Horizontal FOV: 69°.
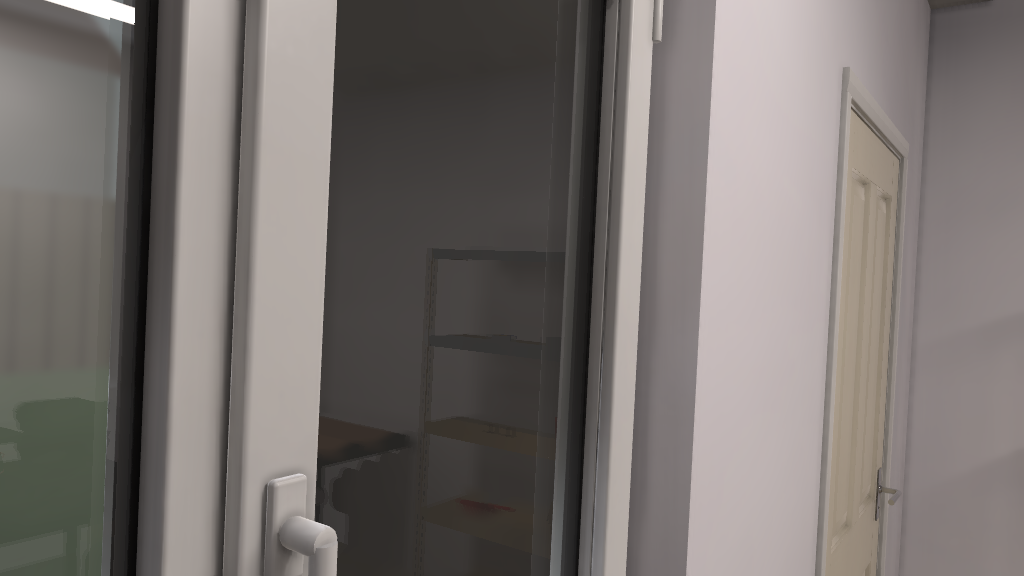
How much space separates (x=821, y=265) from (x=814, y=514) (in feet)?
1.663

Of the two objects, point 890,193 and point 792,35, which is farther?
point 890,193

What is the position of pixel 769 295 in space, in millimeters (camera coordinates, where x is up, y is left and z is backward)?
(-12, -406, -1169)

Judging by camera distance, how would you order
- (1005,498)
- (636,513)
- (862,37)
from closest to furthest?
(636,513), (862,37), (1005,498)

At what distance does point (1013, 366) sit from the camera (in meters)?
2.460

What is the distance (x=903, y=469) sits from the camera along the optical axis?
2.619m

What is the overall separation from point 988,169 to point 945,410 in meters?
0.835

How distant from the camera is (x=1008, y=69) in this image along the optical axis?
2479 millimetres

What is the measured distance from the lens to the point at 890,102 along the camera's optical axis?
2.014 meters

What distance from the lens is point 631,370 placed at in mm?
918

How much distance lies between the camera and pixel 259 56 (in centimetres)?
46.3

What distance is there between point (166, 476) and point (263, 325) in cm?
10.6

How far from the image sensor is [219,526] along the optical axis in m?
0.479

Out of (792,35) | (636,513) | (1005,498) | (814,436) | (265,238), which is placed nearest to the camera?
(265,238)

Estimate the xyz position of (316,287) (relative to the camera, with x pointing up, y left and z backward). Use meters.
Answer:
(0.000, 0.134, -0.507)

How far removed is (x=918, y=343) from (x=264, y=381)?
267.7 centimetres

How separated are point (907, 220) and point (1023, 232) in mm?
417

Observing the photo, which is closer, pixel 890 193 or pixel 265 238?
pixel 265 238

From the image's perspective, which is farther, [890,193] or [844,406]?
[890,193]

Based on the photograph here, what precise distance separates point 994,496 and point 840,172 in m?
1.647

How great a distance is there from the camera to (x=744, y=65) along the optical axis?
101.8 cm

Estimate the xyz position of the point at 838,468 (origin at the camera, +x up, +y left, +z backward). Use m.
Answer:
(-0.417, -0.754, -1.712)

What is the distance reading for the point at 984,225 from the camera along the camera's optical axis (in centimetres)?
251.2
